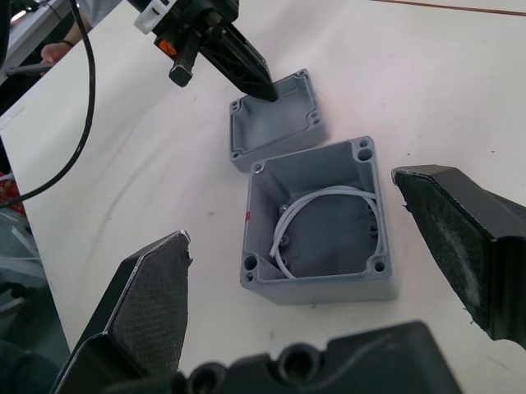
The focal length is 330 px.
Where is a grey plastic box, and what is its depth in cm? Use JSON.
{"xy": [333, 235], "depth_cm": 18.6}
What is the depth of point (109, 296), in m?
0.070
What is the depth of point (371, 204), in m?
0.163
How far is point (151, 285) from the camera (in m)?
0.079
